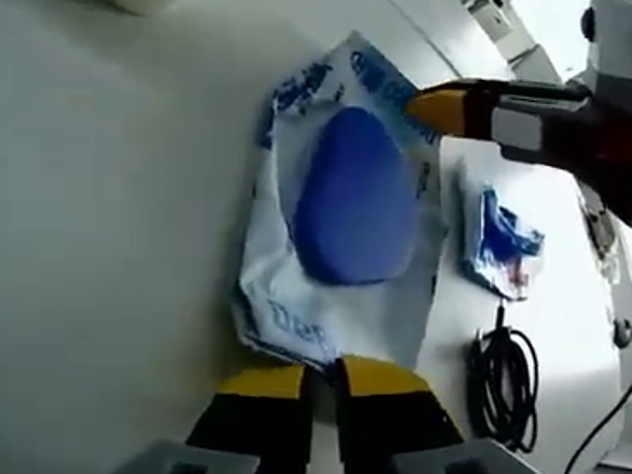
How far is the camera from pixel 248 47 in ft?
0.564

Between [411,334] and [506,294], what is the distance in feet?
0.548

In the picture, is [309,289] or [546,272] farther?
[546,272]

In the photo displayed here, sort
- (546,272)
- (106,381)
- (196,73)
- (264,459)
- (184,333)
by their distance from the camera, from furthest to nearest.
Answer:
1. (546,272)
2. (196,73)
3. (184,333)
4. (106,381)
5. (264,459)

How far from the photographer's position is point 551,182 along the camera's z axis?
71.6 cm

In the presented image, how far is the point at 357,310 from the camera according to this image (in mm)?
164

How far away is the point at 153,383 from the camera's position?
9.9cm

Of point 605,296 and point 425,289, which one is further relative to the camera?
point 605,296

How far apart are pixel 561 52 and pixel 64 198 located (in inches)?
153.32

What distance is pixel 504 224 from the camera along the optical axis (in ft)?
0.933

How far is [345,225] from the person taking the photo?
0.167m

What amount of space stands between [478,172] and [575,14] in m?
3.976

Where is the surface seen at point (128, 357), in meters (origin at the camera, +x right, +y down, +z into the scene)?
(-0.056, 0.038, 0.096)

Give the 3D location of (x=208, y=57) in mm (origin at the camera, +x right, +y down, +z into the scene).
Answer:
(-51, -82, 151)

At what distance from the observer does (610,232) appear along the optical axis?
1253 millimetres

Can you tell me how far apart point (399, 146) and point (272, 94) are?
0.089 m

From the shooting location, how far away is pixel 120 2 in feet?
0.393

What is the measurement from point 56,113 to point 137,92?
0.115 ft

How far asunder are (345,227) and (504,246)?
0.201 meters

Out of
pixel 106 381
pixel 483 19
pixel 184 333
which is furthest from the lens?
pixel 483 19

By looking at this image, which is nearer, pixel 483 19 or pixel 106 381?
pixel 106 381

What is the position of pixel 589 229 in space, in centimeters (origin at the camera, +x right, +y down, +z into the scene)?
(111.3, 0.0, 119.2)

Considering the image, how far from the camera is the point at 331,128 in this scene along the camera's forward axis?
0.601 feet
